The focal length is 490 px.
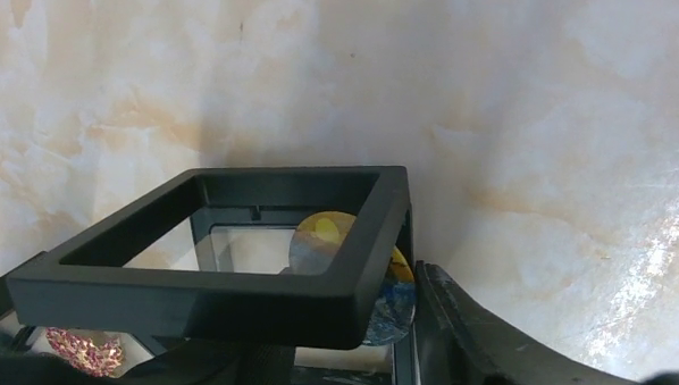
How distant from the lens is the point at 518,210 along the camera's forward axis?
0.138 m

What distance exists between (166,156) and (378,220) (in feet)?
0.290

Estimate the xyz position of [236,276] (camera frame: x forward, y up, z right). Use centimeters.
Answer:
(9.0, -1.5, -1.9)

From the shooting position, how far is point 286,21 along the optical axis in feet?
0.465

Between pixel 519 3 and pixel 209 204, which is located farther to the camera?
pixel 209 204

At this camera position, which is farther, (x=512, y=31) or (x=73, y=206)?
(x=73, y=206)

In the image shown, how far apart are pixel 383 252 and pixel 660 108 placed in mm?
83

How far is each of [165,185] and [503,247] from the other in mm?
100

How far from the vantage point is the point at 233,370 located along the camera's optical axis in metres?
0.078

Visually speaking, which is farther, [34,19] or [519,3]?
[34,19]

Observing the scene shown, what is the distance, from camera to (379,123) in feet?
0.467

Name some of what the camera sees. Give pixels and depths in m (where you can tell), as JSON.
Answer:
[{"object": "yellow-blue disc", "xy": [388, 282]}, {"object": "tiny pink-red brooch", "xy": [83, 350], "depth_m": 0.182}]

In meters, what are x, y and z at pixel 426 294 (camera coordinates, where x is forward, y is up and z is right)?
(0.128, -0.027, 0.023)

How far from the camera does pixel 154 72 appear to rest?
6.18 inches

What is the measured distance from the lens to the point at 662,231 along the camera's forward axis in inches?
5.08

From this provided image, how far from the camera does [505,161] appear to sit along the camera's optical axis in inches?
5.34

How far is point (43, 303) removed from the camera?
0.316 feet

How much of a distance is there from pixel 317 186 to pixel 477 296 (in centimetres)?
6.0
